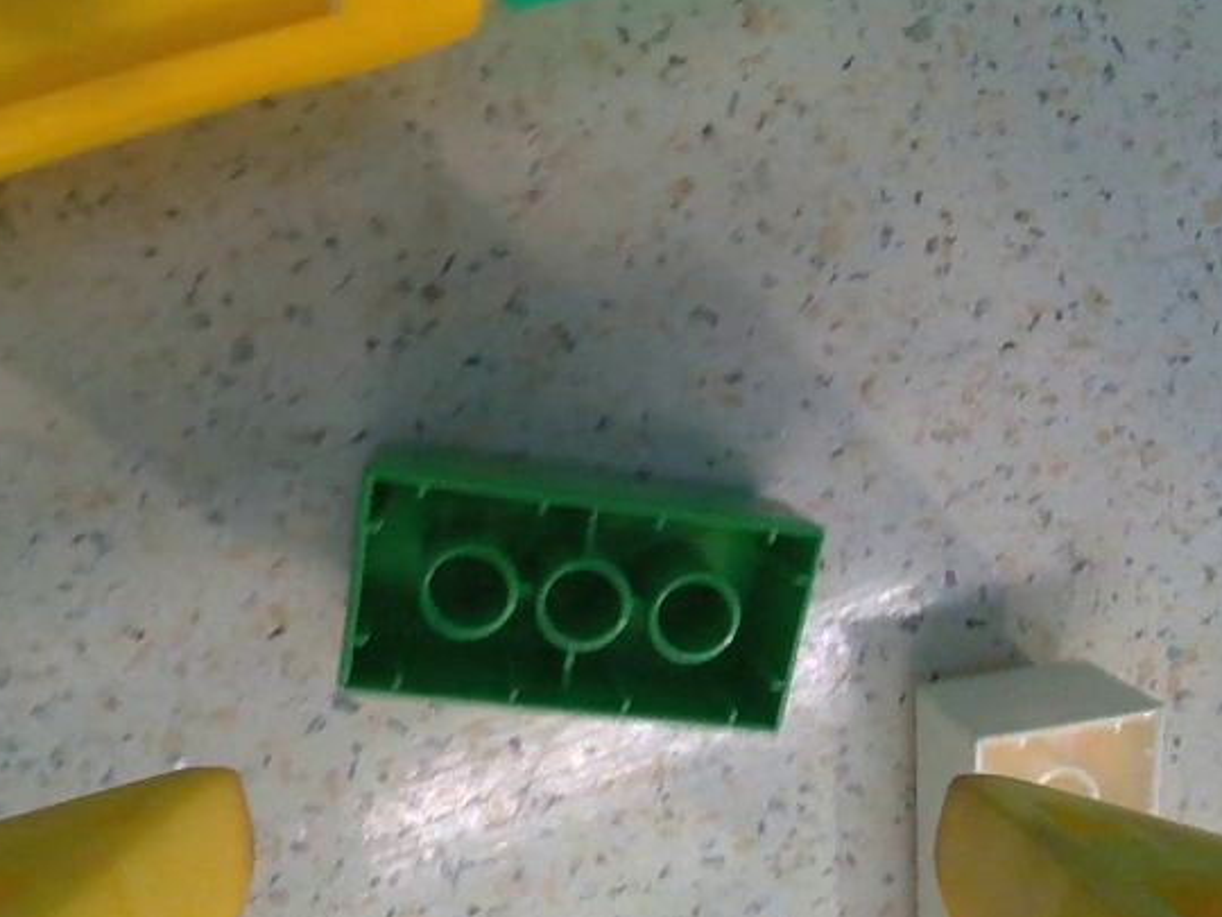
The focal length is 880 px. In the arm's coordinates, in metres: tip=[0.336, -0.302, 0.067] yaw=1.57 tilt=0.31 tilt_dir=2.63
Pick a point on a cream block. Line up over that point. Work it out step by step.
Cream block: at (1037, 739)
Where the gripper would land: (556, 695)
Error right in the image ≈ 0.075 m
Error up in the image ≈ -0.012 m
Image right, in the arm's axes = (cos(yaw), sin(yaw)) = (cos(1.57), sin(1.57)) = (0.001, 1.000)
Image up, in the arm's axes = (-sin(yaw), cos(yaw)) = (-1.000, 0.001)
Move = error right × image right + error up × image up = 0.075 × (0.001, 1.000) + (-0.012) × (-1.000, 0.001) = (0.012, 0.075) m
Goal = tip + move = (0.336, -0.302) + (0.012, 0.075) = (0.348, -0.227) m
Length of the move = √(0.012² + 0.075²) = 0.076 m
Lined up already (within 0.02 m)? 0.076 ≥ 0.02, so no
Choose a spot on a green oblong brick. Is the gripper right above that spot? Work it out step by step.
Green oblong brick: at (580, 610)
Where the gripper would land: (556, 695)
Error right in the image ≈ 0.004 m
Error up in the image ≈ 0.011 m
Image right, in the arm's axes = (cos(yaw), sin(yaw)) = (cos(1.57), sin(1.57)) = (0.001, 1.000)
Image up, in the arm's axes = (-sin(yaw), cos(yaw)) = (-1.000, 0.001)
Move = error right × image right + error up × image up = 0.004 × (0.001, 1.000) + 0.011 × (-1.000, 0.001) = (-0.011, 0.004) m
Goal = tip + move = (0.336, -0.302) + (-0.011, 0.004) = (0.325, -0.298) m
Length of the move = √((-0.011)² + 0.004²) = 0.012 m
Lined up (within 0.02 m)? 0.012 < 0.02, so yes
